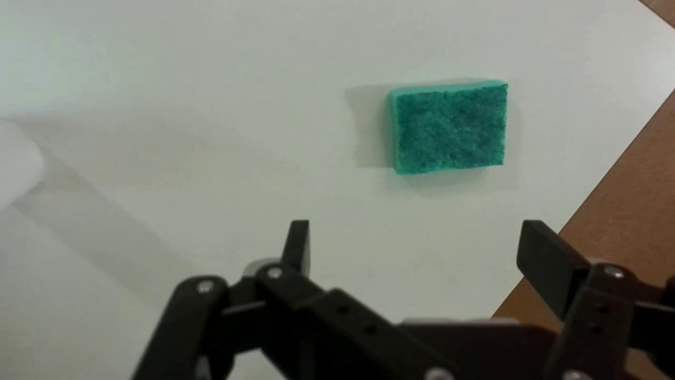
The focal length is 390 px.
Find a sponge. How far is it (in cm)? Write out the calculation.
Pixel: (451, 129)
Edges: (391, 132), (506, 122)
Apparent size = √((506 - 391)² + (132 - 122)²) = 115 px
True size ≈ 8.3 cm
Depth = focal length · true size / apparent size = 390 · 8.3 / 115 = 28.1 cm
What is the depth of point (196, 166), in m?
0.283
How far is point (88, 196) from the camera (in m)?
0.283
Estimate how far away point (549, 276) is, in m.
0.138
